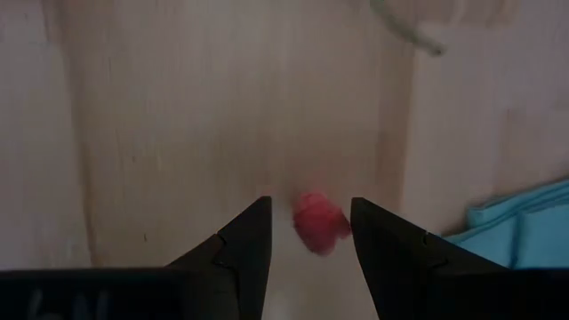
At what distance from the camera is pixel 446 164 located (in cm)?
13.0

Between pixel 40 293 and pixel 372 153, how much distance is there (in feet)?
0.38

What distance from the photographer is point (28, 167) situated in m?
0.11

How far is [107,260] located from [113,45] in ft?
0.29

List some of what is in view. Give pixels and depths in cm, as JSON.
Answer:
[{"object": "light-blue cloth", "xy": [524, 236], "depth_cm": 13.0}]

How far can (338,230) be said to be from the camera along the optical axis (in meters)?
0.13

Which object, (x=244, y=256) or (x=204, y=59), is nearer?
(x=244, y=256)

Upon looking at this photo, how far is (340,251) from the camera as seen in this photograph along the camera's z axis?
134 mm

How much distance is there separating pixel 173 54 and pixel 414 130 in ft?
0.34

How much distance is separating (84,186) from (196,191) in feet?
0.15

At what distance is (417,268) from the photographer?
0.06 m

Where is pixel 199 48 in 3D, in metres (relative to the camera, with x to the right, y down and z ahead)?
(-0.033, -0.044, 0.110)

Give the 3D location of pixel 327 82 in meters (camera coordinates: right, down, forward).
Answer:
(0.017, -0.033, 0.117)

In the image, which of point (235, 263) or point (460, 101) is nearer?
point (235, 263)

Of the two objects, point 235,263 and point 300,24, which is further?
point 300,24

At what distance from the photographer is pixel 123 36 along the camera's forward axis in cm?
10.6

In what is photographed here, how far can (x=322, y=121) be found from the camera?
4.73 inches

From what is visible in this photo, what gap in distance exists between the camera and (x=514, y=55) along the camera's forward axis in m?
0.12
